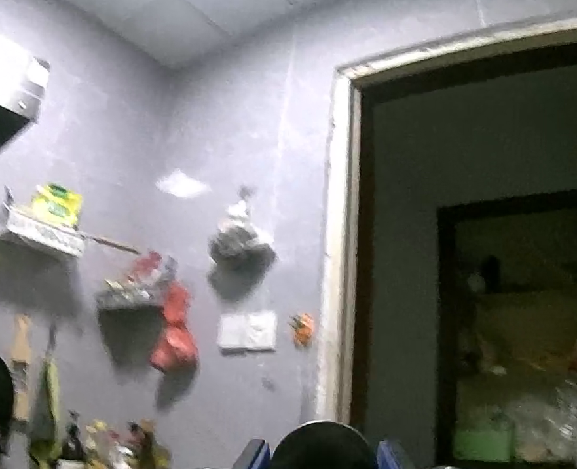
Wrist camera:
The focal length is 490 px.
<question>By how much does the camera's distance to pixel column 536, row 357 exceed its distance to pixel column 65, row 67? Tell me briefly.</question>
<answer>Estimated 1.4 ft.</answer>
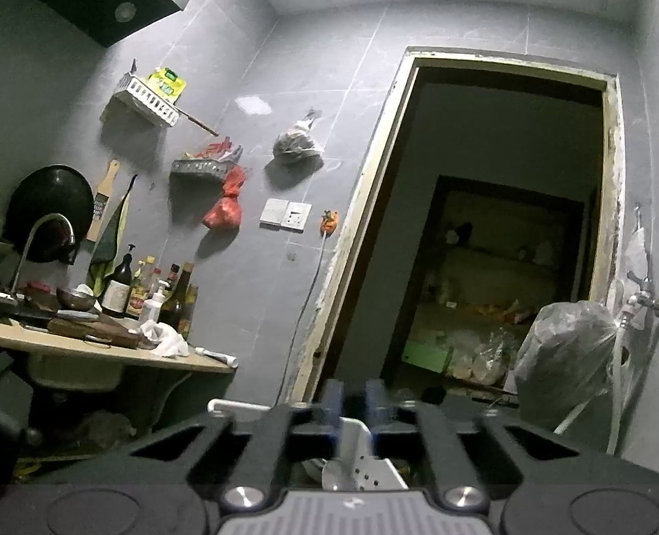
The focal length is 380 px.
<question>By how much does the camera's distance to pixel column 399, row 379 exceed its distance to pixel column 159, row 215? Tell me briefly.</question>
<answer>Estimated 2.5 ft.</answer>
